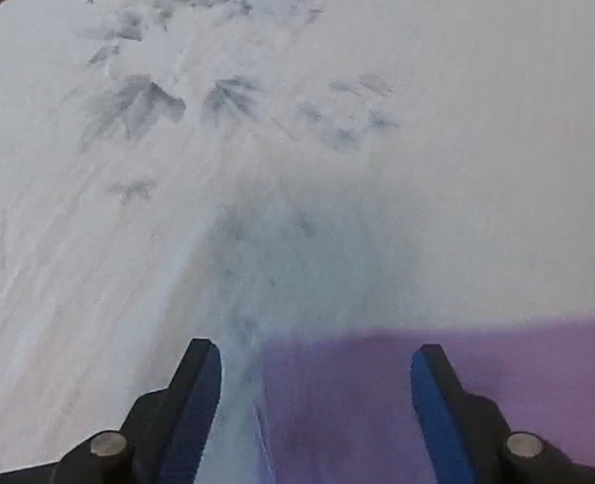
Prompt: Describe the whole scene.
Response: The view looks onto a whitish fabric with grey leaf shapes near the top and some soft creases on the left. A purple piece of material with a straight top edge covers the lower right. Two black and blue gripper jaws reach in from the bottom corners, and a soft bluish-grey shadow falls on the fabric between them.

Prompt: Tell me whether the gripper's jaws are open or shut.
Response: The gripper's jaws are open, with a wide gap between them.

Prompt: Calculate the distance from the white leaf-print bed sheet at (233,54) to the spot at pixel (291,10).
Response: The estimated distance from the spot at pixel (291,10) to the white leaf-print bed sheet at (233,54) is 54 millimetres.

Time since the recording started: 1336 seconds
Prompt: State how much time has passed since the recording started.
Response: 1336 seconds have passed since the recording started.

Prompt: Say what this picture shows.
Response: A gripper's two jaws are over a pale fabric surface with a grey leaf print and a flat purple piece of material at the lower right.

